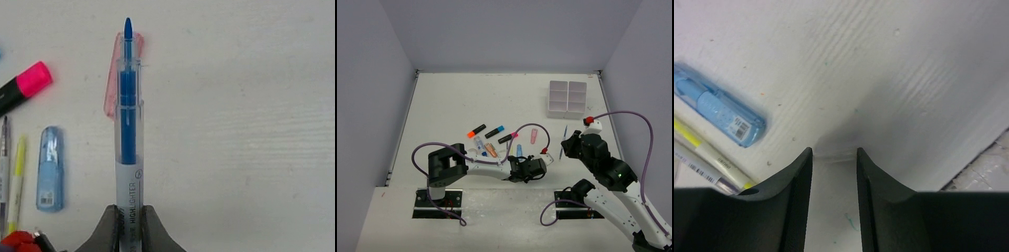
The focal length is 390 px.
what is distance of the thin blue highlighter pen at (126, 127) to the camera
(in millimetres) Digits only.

127

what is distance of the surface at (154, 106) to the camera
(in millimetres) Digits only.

374

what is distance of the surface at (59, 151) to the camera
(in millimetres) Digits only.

385

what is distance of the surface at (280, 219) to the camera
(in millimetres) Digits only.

326

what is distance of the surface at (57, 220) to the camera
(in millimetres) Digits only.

377

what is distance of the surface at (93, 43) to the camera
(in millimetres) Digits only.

405

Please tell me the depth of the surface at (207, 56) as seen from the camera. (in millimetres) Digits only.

371

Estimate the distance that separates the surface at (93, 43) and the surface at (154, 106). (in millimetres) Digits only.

96

